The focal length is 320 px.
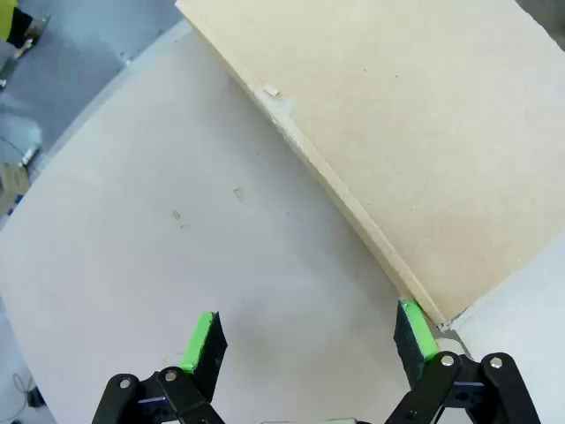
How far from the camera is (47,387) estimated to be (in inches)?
10.87

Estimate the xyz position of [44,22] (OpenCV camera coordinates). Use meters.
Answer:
(-1.785, -1.457, 1.584)

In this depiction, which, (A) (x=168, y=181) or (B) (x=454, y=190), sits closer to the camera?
(B) (x=454, y=190)

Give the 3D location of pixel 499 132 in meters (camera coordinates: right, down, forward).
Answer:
(0.102, -0.039, 0.123)

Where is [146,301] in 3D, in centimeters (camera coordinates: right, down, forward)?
(-12.1, 7.5, 26.1)

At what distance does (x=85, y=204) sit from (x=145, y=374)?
181mm

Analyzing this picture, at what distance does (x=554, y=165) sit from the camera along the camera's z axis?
115mm

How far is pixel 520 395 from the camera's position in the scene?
0.212ft

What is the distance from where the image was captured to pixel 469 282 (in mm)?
119

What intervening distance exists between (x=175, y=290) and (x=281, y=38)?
209 millimetres

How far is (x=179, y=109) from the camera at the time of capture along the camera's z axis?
280 millimetres

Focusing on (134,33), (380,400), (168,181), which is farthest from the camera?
(134,33)

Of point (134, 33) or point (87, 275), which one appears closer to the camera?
point (87, 275)

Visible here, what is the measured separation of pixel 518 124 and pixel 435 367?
12.0 cm

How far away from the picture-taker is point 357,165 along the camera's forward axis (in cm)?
13.5

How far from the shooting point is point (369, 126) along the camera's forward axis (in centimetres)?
13.5

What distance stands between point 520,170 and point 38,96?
7.227 feet

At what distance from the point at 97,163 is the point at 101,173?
1.4cm

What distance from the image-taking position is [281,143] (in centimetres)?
25.5

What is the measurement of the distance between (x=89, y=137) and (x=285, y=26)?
26.1cm

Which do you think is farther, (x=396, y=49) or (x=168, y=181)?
(x=168, y=181)

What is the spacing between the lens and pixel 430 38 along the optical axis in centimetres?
13.6

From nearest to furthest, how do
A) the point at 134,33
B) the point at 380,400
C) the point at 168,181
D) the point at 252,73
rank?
the point at 252,73
the point at 380,400
the point at 168,181
the point at 134,33
